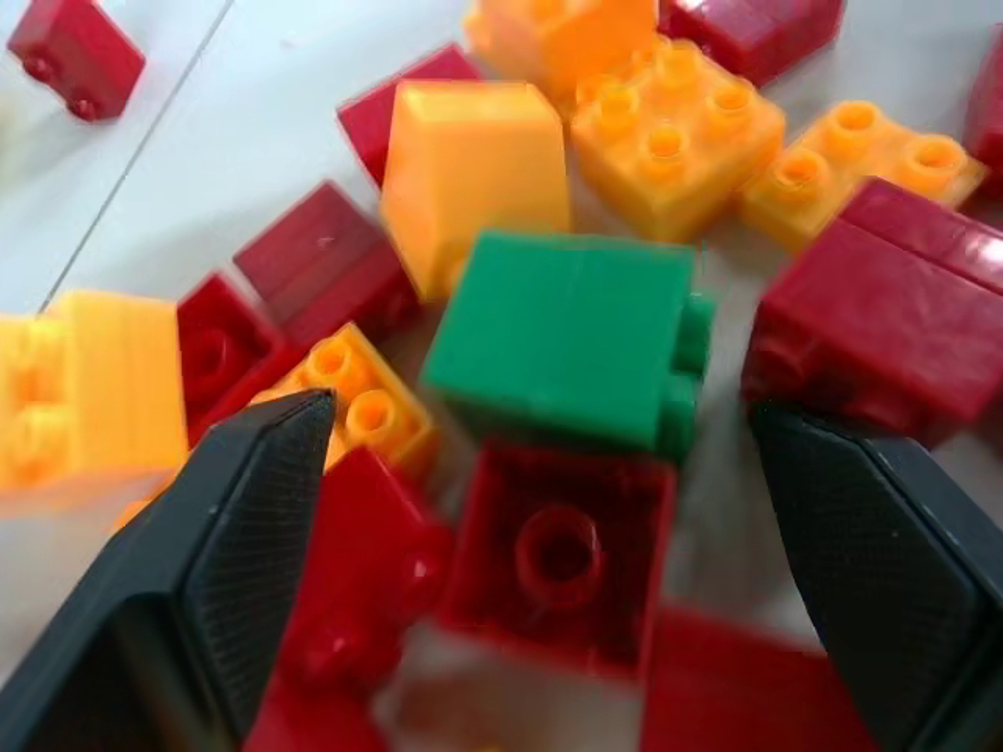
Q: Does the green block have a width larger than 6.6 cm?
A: nope
